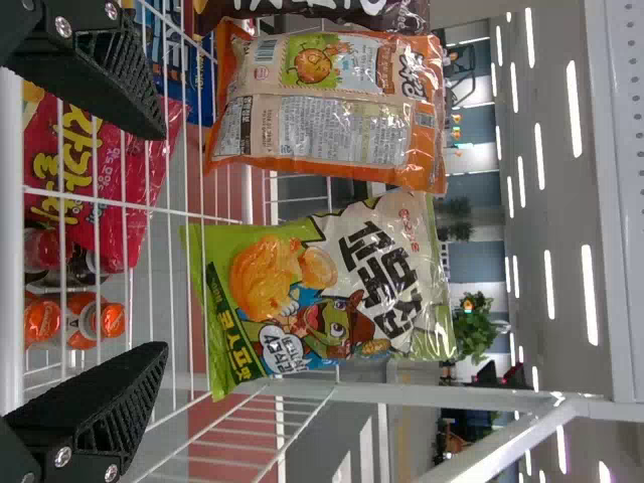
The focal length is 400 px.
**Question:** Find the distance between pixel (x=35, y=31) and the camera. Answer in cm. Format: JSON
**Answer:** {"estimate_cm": 9.4}

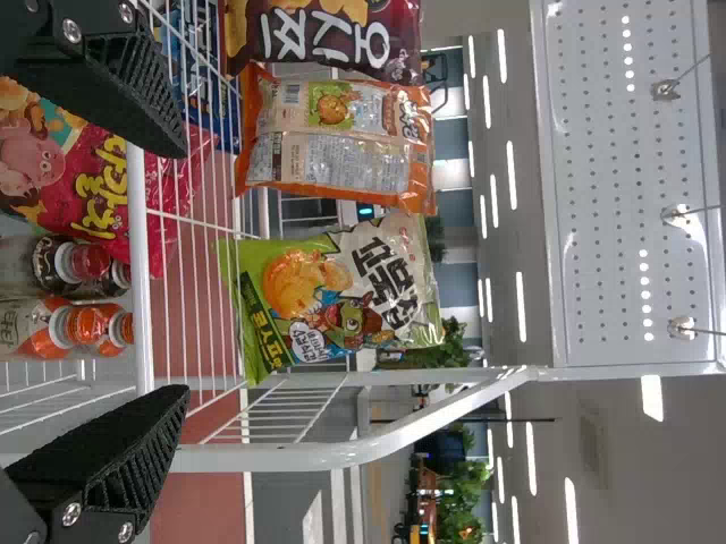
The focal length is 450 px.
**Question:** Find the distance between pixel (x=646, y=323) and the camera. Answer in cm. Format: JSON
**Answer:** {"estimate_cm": 51.5}

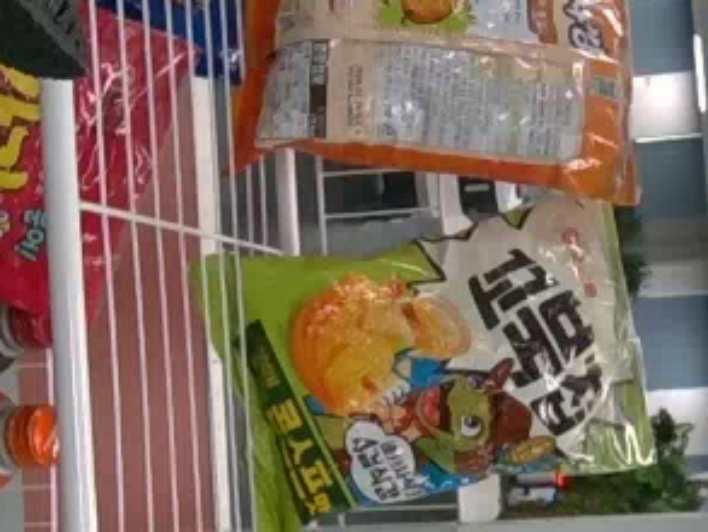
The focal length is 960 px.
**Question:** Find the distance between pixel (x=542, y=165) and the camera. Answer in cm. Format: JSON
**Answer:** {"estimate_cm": 52.4}

